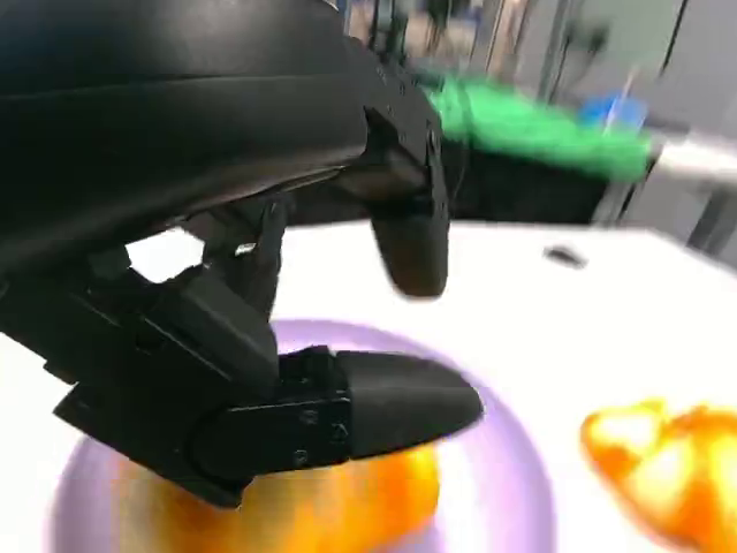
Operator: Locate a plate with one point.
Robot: (507, 460)
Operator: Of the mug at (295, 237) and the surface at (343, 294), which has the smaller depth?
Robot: I can't tell, because I don't see any mug.
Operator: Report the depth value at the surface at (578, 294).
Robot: About 0.422 m.
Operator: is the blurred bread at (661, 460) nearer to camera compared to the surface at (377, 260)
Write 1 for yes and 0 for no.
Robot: 1
